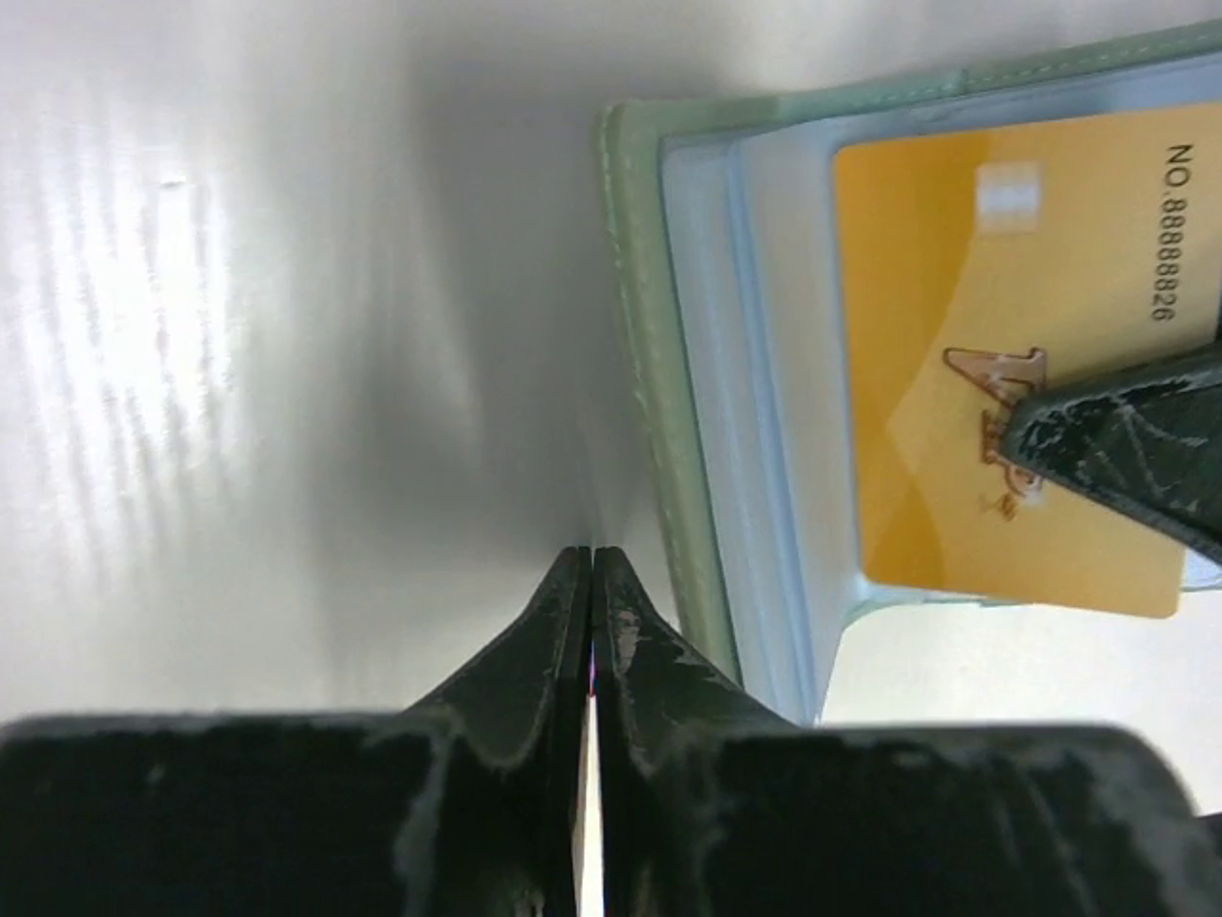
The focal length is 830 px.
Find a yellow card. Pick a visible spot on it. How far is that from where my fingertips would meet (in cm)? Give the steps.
Where the fingertips would meet: pixel (592, 564), depth ≈ 14.9 cm
Yellow card: pixel (1037, 234), depth ≈ 12.1 cm
Forward = object depth − fingertip depth = 12.1 − 14.9 = -2.8 cm
Right of the fingertips ≈ 6.6 cm
Down from the fingertips ≈ -5.2 cm
Total distance = √(forward² + right² + down²) = √((-2.8)² + 6.6² + (-5.2)²) = 8.9 cm
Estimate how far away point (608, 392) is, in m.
0.145
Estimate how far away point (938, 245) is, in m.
0.128
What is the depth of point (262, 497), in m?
0.132
